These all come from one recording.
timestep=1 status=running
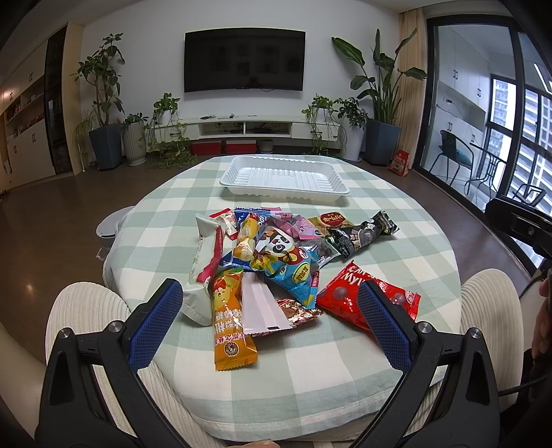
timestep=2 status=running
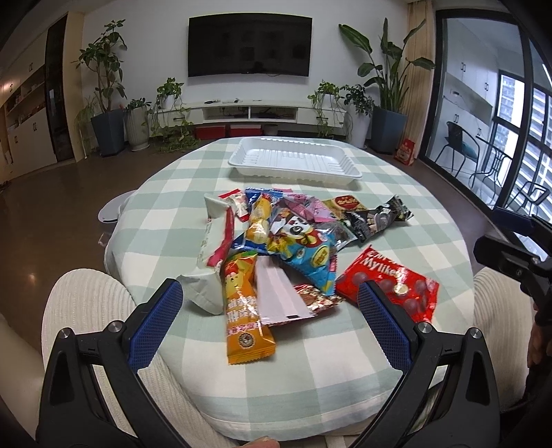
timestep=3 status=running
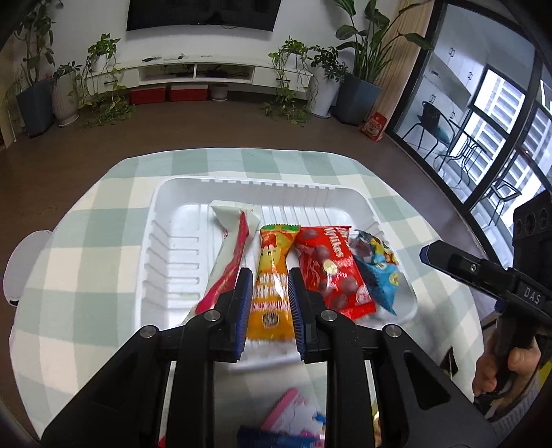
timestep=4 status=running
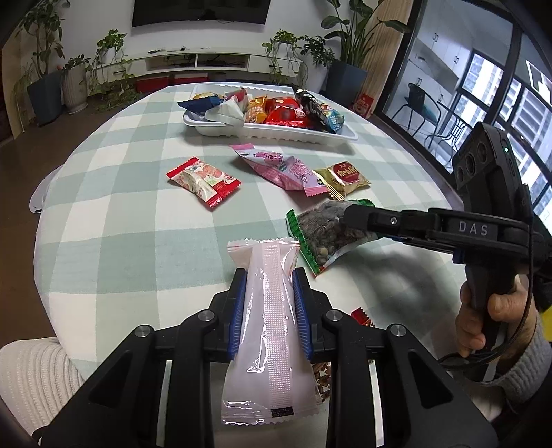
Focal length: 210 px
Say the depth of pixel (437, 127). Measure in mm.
2130 mm
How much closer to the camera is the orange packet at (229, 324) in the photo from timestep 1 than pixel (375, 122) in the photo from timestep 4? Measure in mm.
2170 mm
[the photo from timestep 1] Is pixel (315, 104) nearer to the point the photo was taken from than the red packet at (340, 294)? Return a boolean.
false
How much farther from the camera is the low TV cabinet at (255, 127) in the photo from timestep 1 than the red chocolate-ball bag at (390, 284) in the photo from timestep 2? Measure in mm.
2231 mm
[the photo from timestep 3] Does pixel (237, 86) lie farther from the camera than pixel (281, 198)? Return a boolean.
true
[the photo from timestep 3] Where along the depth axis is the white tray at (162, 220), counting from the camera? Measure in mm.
218 mm
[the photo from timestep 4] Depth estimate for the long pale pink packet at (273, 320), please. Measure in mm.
87 mm
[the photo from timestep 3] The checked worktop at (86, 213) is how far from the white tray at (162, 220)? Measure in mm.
127 mm
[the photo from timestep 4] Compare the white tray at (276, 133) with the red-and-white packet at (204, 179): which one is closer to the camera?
the red-and-white packet
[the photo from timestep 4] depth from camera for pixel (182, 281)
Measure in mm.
156 mm
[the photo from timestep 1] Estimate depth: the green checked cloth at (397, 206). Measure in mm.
443 mm
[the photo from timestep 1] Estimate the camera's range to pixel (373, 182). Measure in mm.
560 mm
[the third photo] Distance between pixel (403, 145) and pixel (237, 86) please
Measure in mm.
2236 mm
